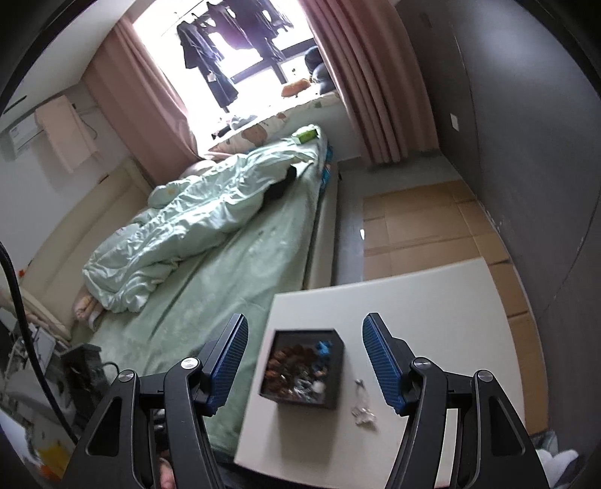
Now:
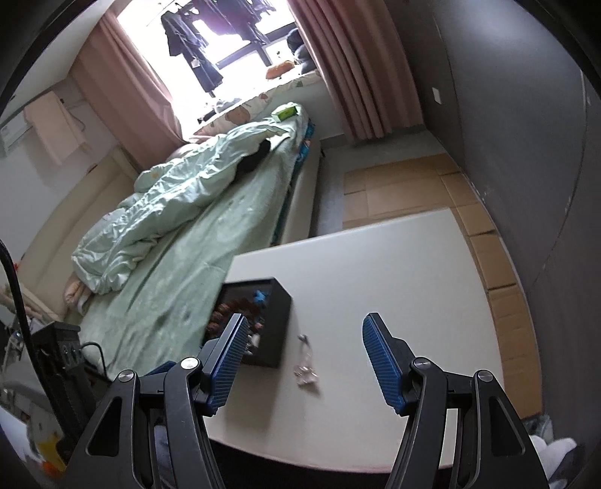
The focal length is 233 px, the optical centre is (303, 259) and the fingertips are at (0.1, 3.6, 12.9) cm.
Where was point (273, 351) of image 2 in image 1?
[331, 395]
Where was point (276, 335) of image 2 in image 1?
[333, 380]
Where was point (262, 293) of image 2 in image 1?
[325, 345]
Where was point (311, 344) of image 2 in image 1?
[367, 387]
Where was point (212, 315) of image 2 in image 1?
[268, 362]
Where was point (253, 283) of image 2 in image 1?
[311, 332]
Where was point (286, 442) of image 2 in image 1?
[345, 475]
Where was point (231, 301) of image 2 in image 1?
[285, 347]
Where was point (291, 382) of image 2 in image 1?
[349, 422]
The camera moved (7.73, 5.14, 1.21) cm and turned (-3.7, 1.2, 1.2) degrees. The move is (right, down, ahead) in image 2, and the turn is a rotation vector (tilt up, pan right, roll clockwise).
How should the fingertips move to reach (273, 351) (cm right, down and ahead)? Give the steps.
In image 1: (331, 395)
Lens distortion: too large to triangulate
Depth ≈ 28.1 cm
Right of the camera ≈ -3.9 cm
Down from the camera ≈ 11.8 cm
Offset = (right, down, depth) − fingertips = (-3.9, 11.8, 28.1) − (0.1, 3.6, 12.9) = (-4.0, 8.2, 15.2) cm
Would closing now pinch that exact spot? no
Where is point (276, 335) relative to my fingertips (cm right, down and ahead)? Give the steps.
In image 1: (333, 380)
Lens distortion: too large to triangulate
Depth ≈ 29.4 cm
Right of the camera ≈ -3.5 cm
Down from the camera ≈ 10.0 cm
Offset = (right, down, depth) − fingertips = (-3.5, 10.0, 29.4) − (0.1, 3.6, 12.9) = (-3.6, 6.4, 16.5) cm
Would closing now pinch that exact spot? no
